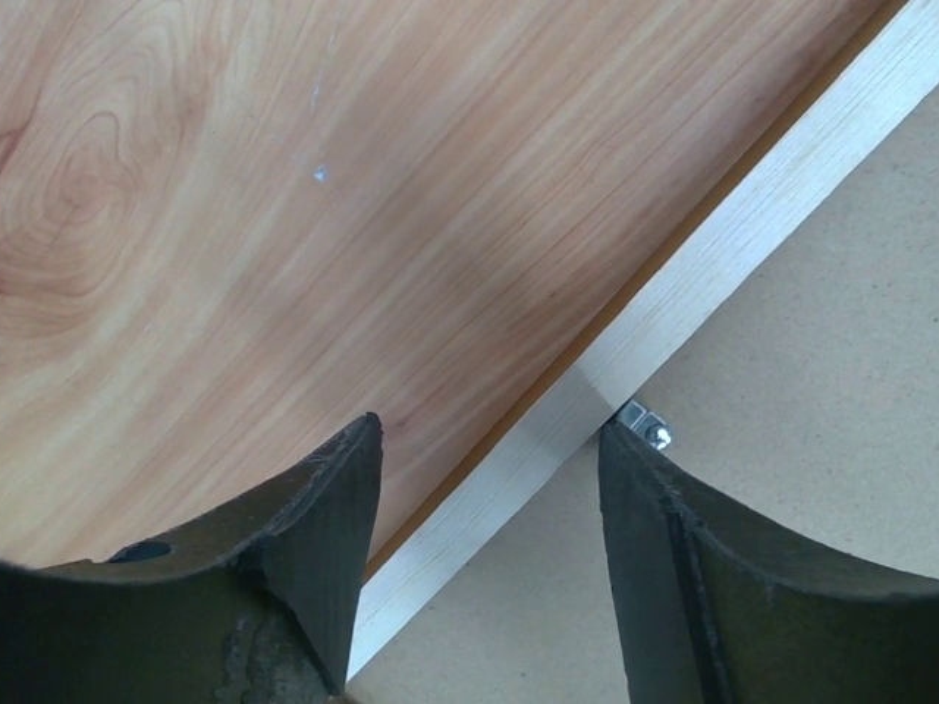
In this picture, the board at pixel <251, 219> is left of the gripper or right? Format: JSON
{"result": "left"}
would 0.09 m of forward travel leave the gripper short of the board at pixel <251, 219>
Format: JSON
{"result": false}
